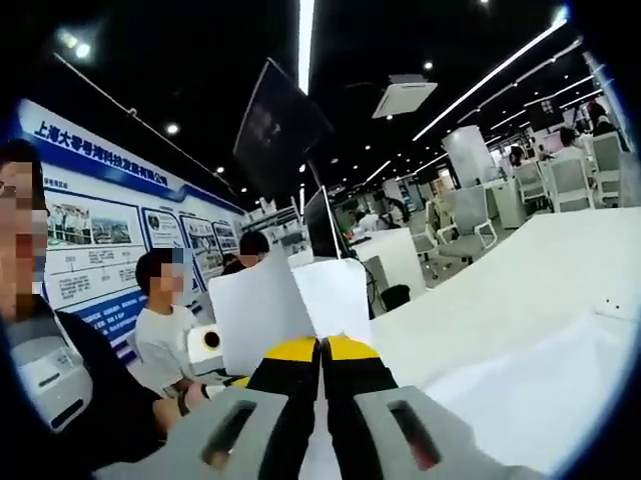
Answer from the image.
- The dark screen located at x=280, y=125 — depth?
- 63.6cm.
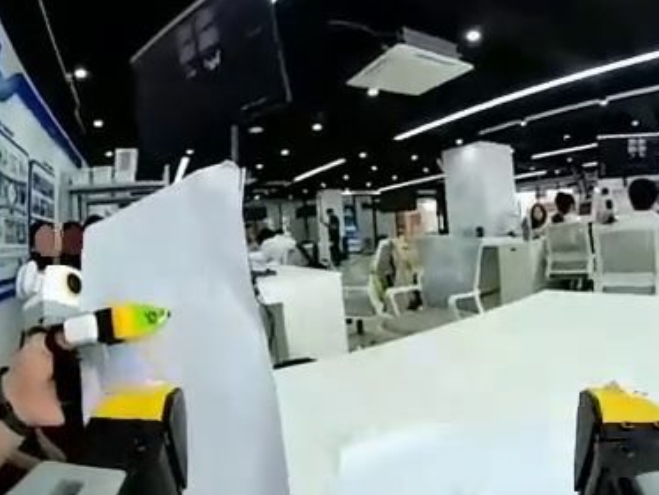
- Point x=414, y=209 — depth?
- 532.2cm.
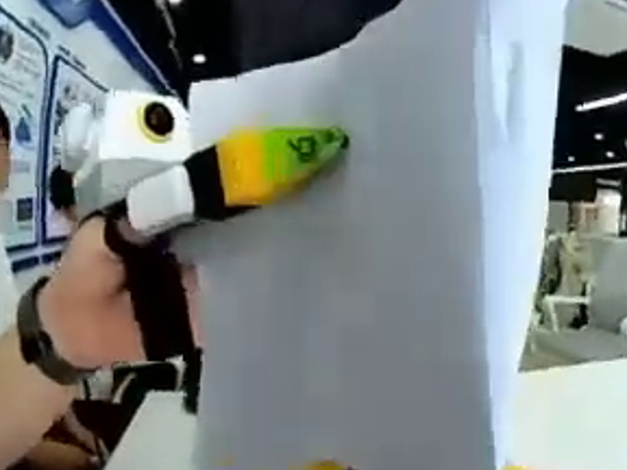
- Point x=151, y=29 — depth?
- 406.7cm.
